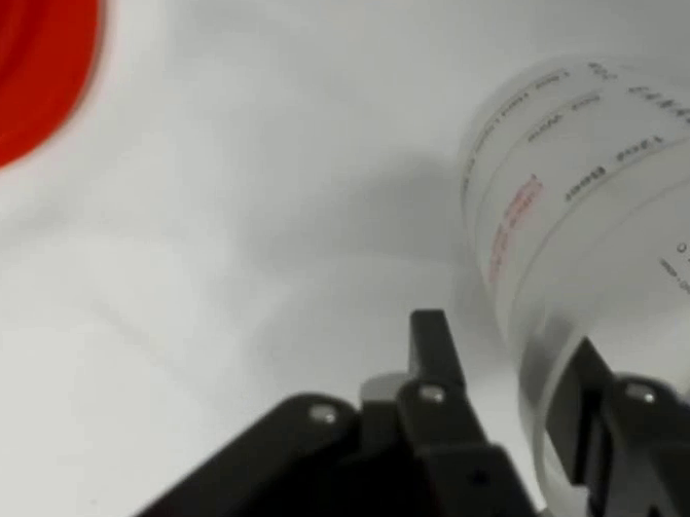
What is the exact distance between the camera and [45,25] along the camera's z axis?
192 mm

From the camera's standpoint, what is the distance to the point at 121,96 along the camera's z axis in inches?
8.48

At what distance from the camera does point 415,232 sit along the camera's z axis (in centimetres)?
25.1

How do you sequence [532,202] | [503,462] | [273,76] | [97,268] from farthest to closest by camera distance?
[97,268] > [273,76] > [532,202] > [503,462]

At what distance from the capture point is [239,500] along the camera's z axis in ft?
0.322

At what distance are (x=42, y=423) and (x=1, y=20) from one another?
0.146 m

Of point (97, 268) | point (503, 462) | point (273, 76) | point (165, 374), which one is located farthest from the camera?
point (165, 374)

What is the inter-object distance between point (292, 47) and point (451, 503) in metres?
0.156

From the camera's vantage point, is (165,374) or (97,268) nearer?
(97,268)

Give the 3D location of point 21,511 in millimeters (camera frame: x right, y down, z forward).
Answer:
(-125, 98, 291)

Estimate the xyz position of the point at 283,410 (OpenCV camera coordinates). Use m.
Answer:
(-0.010, 0.025, 0.121)

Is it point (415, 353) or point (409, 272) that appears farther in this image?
point (409, 272)

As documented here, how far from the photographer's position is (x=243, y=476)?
10.3cm

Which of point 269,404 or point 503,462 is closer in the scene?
point 503,462

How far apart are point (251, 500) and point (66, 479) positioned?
21.6 cm

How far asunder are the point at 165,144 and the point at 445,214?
0.092 meters

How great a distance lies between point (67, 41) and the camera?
0.195 m

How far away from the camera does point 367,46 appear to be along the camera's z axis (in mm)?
218

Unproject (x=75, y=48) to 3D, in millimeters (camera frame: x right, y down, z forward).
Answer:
(-70, -54, 197)

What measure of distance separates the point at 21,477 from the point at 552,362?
0.719 feet

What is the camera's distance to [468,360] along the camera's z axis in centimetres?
28.3

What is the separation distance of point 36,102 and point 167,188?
0.148 ft

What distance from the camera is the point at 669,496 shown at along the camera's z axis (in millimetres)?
93
